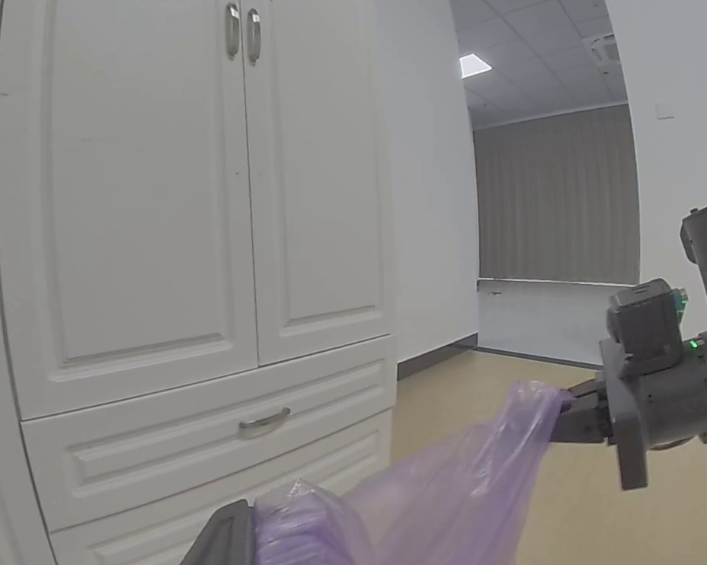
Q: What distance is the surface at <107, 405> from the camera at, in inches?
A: 18.5 in
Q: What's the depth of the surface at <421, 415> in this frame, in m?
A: 1.555 m
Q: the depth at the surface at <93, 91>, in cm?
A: 44.3 cm
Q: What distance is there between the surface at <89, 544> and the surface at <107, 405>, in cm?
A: 24.2 cm
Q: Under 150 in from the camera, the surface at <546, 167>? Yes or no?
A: No
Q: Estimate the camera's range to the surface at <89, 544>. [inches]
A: 17.3 in
